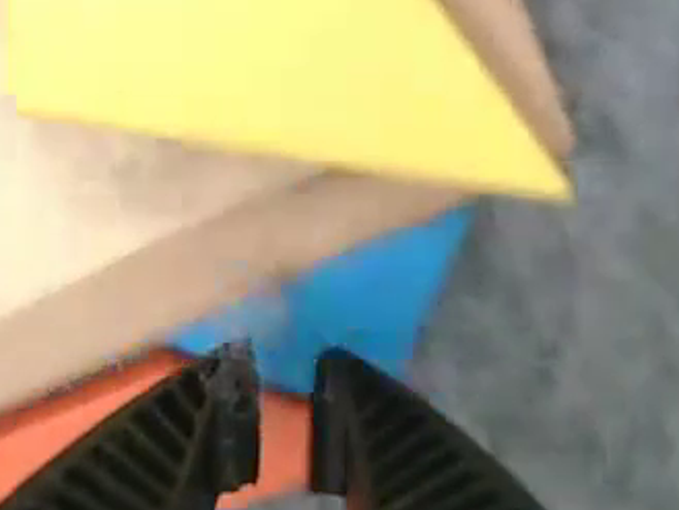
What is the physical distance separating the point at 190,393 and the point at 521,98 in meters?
0.057

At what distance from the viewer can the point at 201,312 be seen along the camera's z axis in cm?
13.0

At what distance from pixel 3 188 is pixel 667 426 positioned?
0.109m

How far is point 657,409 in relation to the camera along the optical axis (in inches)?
5.96

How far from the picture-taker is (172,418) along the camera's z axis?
113mm

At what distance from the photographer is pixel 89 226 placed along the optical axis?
131 mm

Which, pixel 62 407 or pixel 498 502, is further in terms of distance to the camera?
pixel 62 407

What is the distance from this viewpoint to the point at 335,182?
128mm

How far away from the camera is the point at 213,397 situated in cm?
11.3

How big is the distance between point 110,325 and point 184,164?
0.082 feet

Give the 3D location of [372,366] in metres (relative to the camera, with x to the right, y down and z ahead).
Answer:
(0.004, 0.015, 0.123)

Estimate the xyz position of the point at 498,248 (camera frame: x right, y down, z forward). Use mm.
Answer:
(24, -1, 138)

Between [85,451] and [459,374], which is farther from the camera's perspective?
[459,374]

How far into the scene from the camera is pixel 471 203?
0.440ft

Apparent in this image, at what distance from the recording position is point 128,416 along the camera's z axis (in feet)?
0.353

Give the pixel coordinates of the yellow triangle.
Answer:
(213, 3)

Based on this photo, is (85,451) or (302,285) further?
(302,285)

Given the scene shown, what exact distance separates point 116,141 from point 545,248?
64 millimetres
